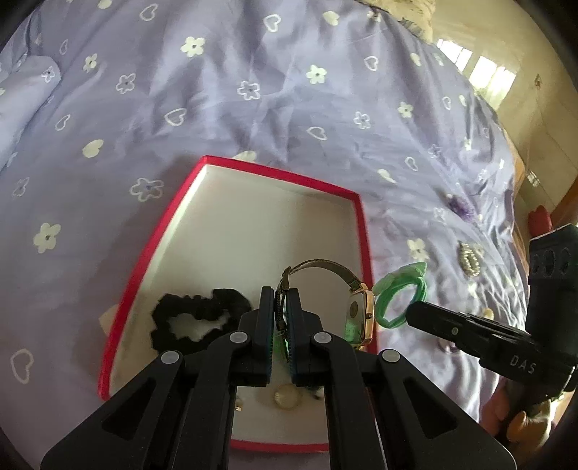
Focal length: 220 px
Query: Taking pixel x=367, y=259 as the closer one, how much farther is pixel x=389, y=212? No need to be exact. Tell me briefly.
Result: That's about 88 mm.
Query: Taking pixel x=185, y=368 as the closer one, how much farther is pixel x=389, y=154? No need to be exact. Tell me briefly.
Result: That's about 346 mm.
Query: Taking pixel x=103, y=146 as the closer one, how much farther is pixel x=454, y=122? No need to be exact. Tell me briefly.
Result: That's about 175 mm.
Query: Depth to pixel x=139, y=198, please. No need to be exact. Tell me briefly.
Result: Looks like 216 mm.
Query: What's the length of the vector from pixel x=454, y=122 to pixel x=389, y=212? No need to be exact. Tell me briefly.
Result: I'd say 434 mm.
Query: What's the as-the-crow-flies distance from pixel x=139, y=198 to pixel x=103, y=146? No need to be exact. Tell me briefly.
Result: Best guess: 138 mm.
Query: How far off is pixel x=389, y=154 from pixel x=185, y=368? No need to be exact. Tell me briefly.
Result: I get 492 mm.
